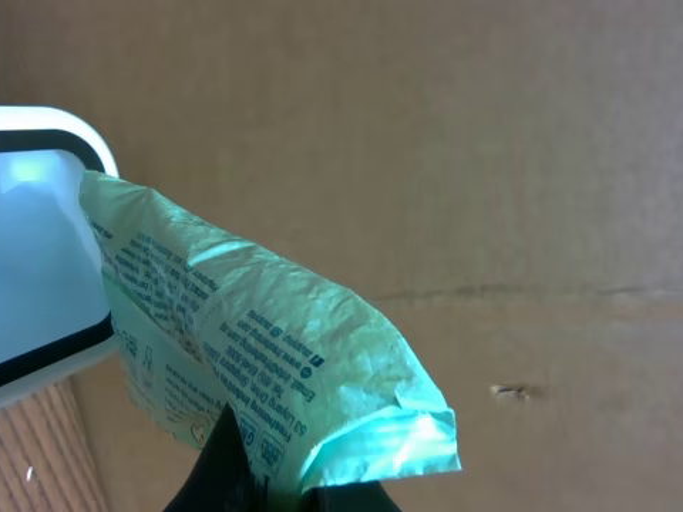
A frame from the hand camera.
is the point at (305, 68) further away than 85 mm from cam
yes

Say the depth of the point at (249, 428).
approximately 74 mm

Nearer to camera: the point at (34, 161), or the point at (239, 485)?
the point at (239, 485)

What's the distance from my viewpoint to the point at (531, 87)?
approximately 168 mm

what is distance of the point at (505, 451) to the camera
approximately 203 mm

please estimate depth for the point at (608, 443)
approximately 192 mm

How far does the point at (608, 443) sit from the point at (305, 68)?
approximately 191 mm

